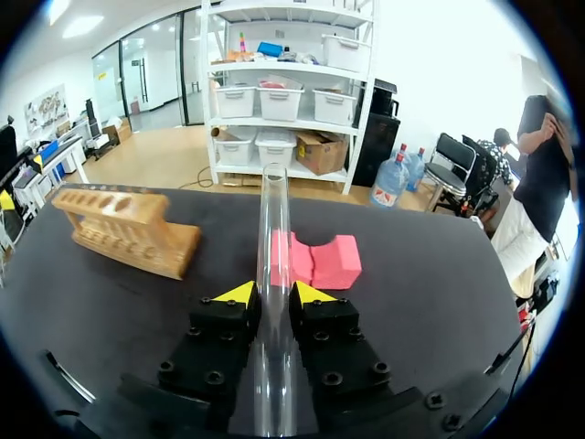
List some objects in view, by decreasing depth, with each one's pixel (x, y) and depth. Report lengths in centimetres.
white metal shelf: [296, 169]; 152.6 cm
blue object: [415, 165]; 149.9 cm
white plastic bin: [231, 152]; 144.4 cm
white plastic bin: [276, 145]; 136.8 cm
cardboard box: [322, 153]; 135.0 cm
blue object: [392, 177]; 126.9 cm
white metal shelf: [305, 121]; 122.4 cm
white plastic bin: [331, 107]; 114.9 cm
white plastic bin: [233, 101]; 114.4 cm
white plastic bin: [280, 104]; 112.2 cm
blue object: [271, 49]; 103.9 cm
white metal shelf: [257, 65]; 98.0 cm
pink foam block: [302, 268]; 16.9 cm
pink foam block: [337, 265]; 16.3 cm

